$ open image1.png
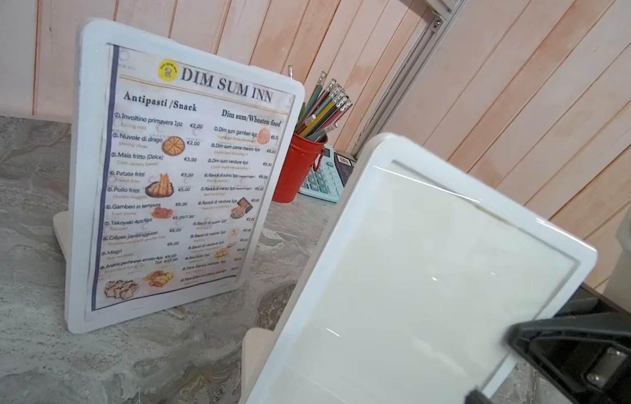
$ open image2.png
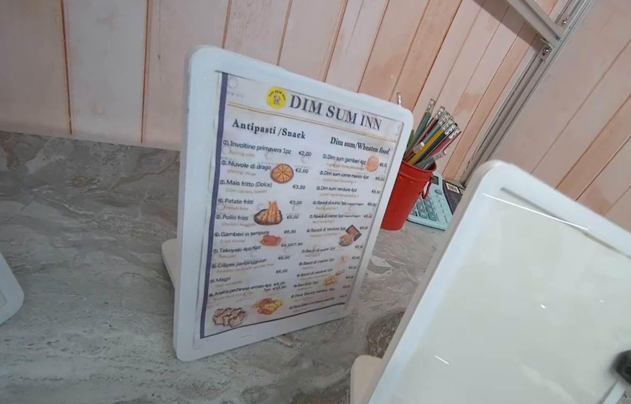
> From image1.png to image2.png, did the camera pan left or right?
left
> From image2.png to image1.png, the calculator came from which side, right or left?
right
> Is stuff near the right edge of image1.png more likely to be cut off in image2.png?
yes
